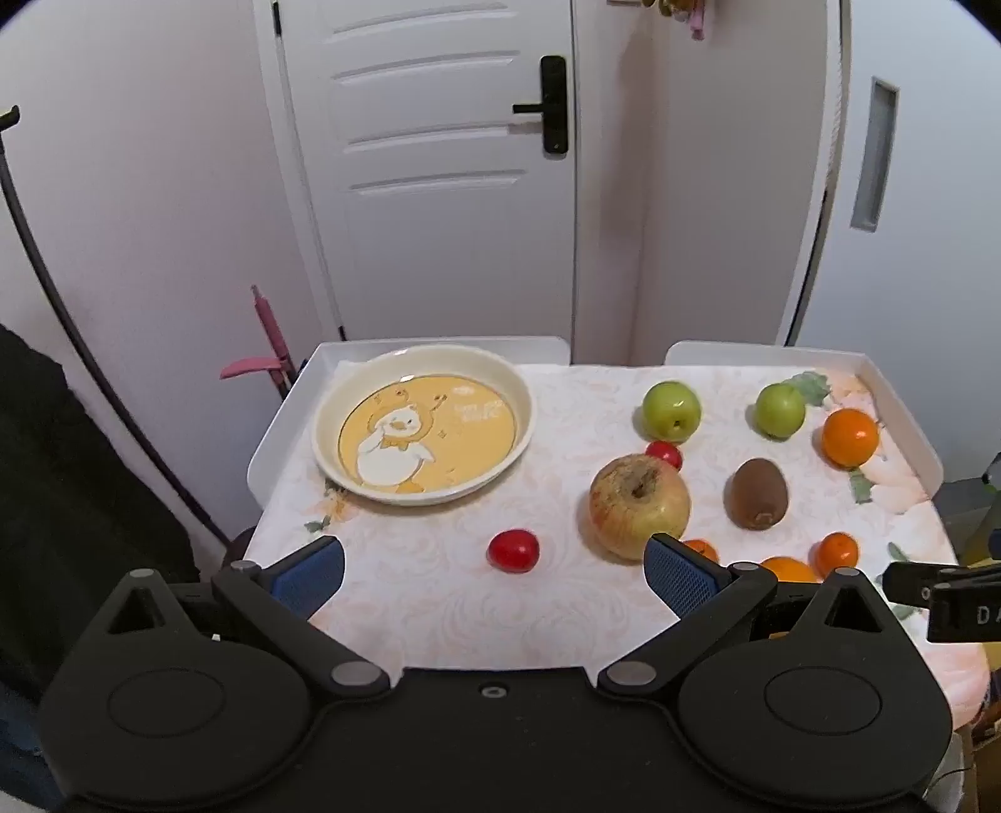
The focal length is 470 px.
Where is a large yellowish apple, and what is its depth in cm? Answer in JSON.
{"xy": [639, 505], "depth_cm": 29.1}
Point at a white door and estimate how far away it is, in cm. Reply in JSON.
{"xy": [438, 169], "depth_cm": 110.2}
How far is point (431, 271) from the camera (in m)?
1.314
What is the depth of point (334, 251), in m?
1.271
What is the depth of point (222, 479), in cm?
95.0
